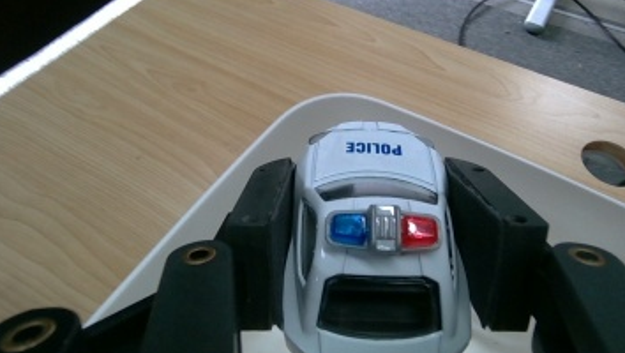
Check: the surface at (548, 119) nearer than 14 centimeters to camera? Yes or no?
no
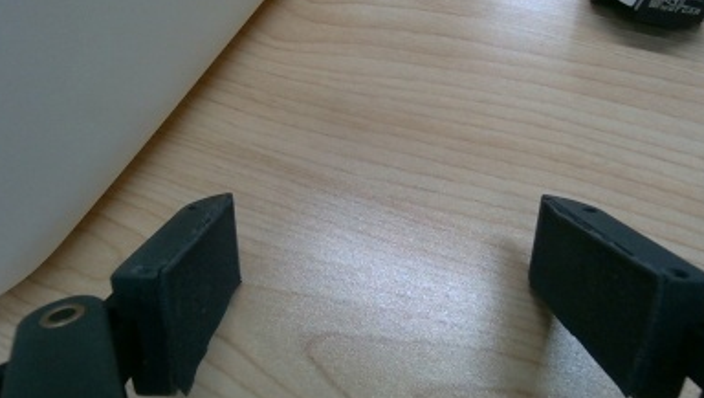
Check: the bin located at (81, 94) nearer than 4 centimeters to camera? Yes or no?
no
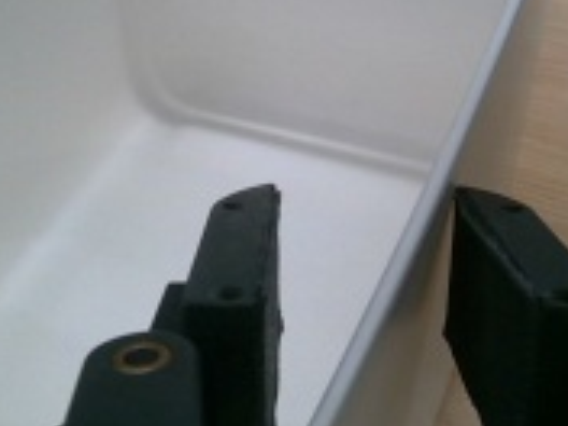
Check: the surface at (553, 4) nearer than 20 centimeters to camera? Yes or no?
no
